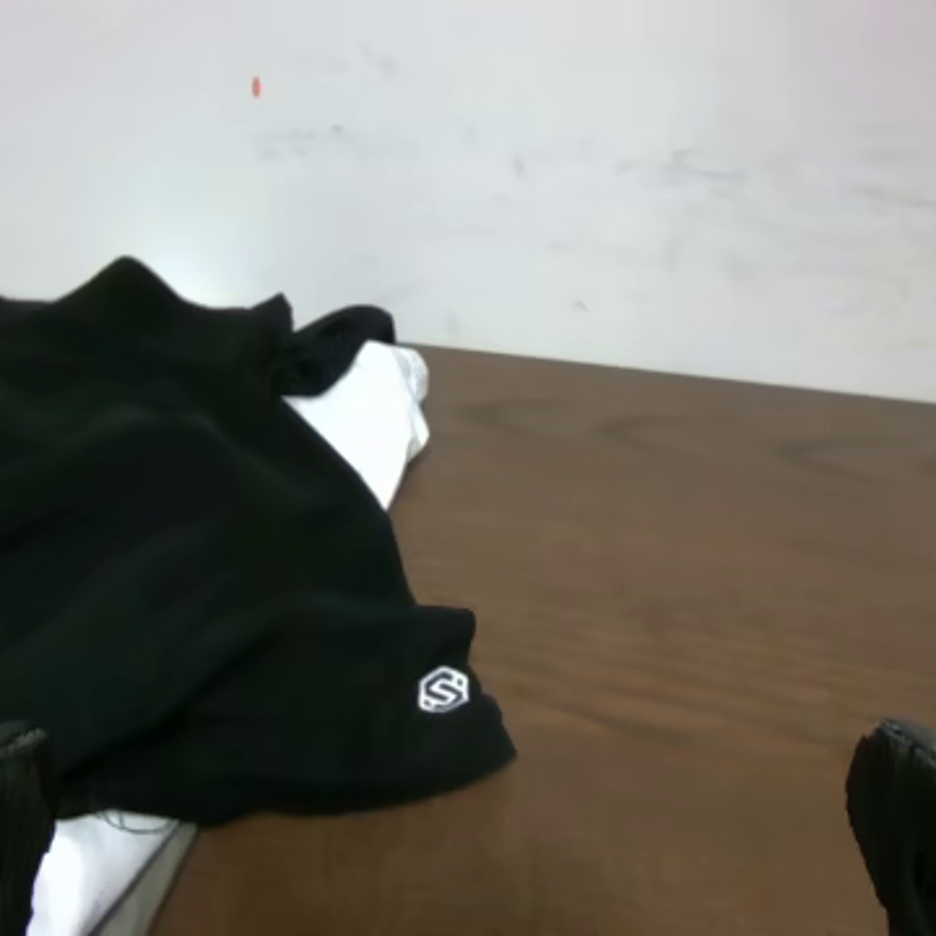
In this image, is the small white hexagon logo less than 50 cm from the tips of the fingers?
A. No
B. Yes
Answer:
B
